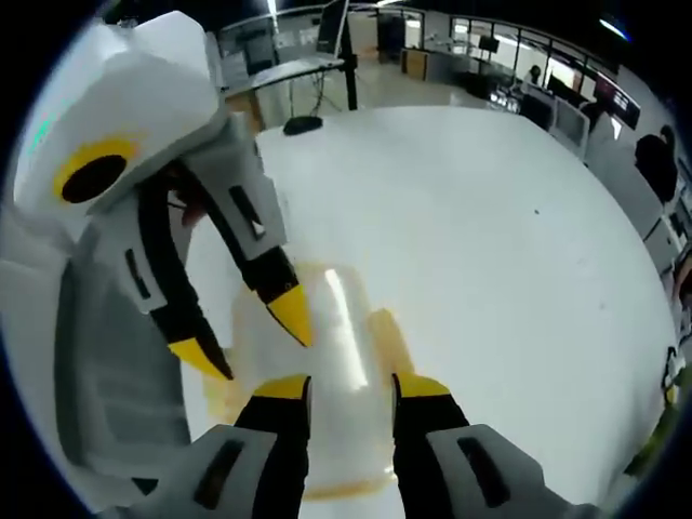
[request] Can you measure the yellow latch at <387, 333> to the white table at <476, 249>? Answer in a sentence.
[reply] The 3D distance between the yellow latch at <387, 333> and the white table at <476, 249> comes to 16.3 centimeters.
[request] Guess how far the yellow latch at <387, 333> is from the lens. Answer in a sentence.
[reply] The camera sees the yellow latch at <387, 333> at a depth of 22.1 centimeters.
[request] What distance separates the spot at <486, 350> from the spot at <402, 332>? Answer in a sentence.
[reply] A straight line from the spot at <486, 350> to the spot at <402, 332> would be 9.6 centimeters long.
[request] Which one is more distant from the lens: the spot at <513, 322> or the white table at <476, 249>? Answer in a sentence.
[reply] Measured from the camera, the farther of the spot at <513, 322> and the white table at <476, 249> is the white table at <476, 249>.
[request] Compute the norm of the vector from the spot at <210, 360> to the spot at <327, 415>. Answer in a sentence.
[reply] The spot at <210, 360> and the spot at <327, 415> are 12.7 centimeters apart.
